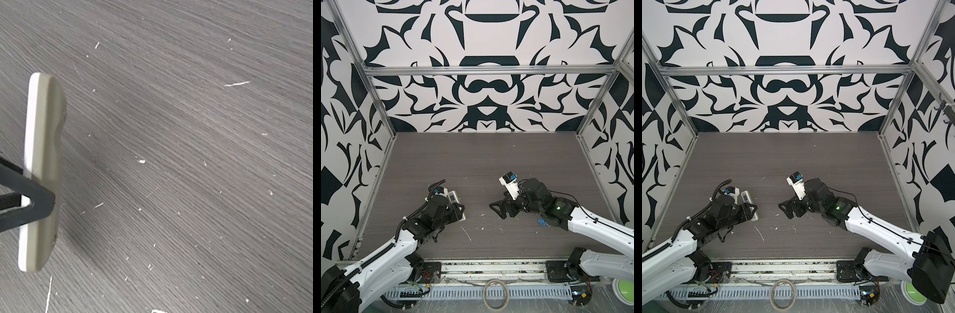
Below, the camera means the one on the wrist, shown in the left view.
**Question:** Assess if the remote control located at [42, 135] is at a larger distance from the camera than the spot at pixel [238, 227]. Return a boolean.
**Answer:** false

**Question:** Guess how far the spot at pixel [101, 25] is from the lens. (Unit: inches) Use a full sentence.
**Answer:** From the lens, the spot at pixel [101, 25] is about 17.6 in away.

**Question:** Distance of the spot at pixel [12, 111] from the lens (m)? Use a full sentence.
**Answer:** From where the picture was taken, the spot at pixel [12, 111] is about 0.418 m away.

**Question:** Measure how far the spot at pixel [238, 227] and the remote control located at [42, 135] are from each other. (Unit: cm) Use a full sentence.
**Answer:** The distance of the spot at pixel [238, 227] from the remote control located at [42, 135] is about 16.4 cm.

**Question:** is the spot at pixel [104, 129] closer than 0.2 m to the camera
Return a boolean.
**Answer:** false

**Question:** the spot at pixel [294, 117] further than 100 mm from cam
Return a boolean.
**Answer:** true

